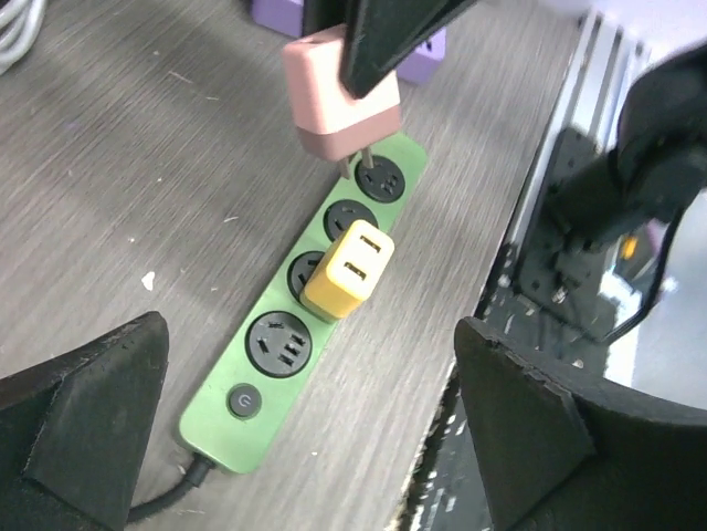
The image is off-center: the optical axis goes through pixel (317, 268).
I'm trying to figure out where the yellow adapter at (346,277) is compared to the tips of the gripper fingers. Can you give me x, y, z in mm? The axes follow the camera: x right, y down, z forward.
[16, -14, 80]
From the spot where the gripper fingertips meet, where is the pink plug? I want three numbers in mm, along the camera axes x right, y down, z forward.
[12, -75, 38]
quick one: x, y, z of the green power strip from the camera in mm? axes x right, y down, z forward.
[-38, 66, 236]
